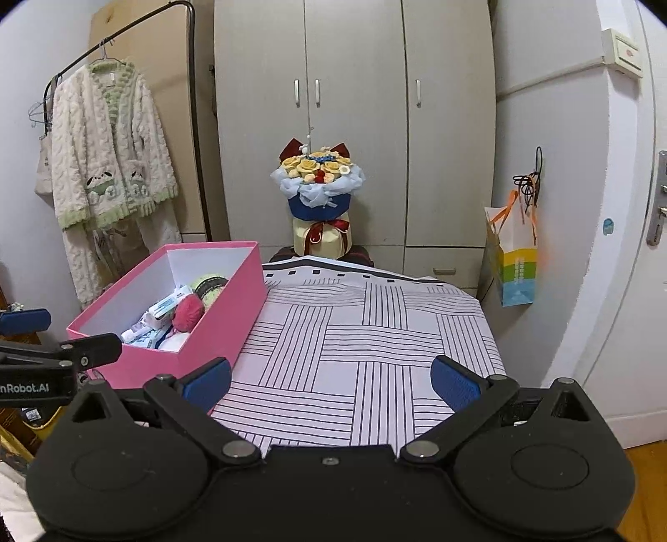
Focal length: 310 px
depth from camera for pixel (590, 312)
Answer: Around 53.5 cm.
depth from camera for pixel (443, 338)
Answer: Around 46.5 cm.
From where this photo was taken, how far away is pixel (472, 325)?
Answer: Around 48.9 cm.
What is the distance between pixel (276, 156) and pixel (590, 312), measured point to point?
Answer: Around 110.7 cm.
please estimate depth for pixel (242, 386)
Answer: Around 38.4 cm.
